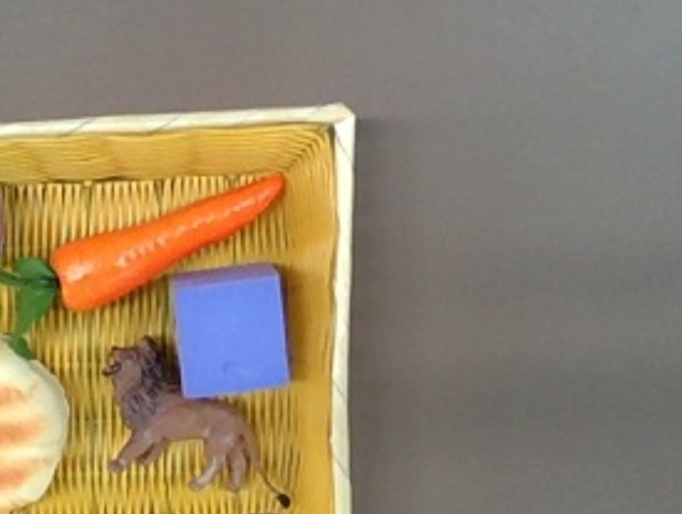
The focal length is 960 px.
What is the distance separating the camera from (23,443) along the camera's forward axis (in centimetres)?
53.7

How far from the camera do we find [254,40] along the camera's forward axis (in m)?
0.558

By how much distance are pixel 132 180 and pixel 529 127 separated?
23.9 centimetres

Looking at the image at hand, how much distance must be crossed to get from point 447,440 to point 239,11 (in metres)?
0.294

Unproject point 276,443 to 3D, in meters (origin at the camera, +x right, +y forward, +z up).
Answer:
(-0.041, 0.589, -0.113)

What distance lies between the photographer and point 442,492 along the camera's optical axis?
0.625 meters

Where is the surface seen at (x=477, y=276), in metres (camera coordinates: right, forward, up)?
(0.081, 0.603, -0.012)

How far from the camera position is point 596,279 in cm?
61.5

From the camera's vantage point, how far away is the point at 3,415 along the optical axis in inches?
21.02

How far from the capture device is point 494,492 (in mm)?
630

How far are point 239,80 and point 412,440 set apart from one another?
0.248 metres

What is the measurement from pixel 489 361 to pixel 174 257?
0.684ft

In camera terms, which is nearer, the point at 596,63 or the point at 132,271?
the point at 132,271

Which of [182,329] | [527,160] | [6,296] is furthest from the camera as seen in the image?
[527,160]

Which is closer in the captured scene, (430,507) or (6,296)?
(6,296)

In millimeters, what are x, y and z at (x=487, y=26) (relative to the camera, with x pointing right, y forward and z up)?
(84, 577, 136)

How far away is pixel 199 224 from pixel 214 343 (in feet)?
0.229

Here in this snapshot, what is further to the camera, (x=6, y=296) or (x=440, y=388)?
(x=440, y=388)

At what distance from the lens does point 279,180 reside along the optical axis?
556 mm

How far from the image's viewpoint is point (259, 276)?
52.4 cm

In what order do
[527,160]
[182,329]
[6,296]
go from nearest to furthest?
[182,329]
[6,296]
[527,160]

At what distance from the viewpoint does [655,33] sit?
593mm

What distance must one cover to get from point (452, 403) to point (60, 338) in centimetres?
24.6
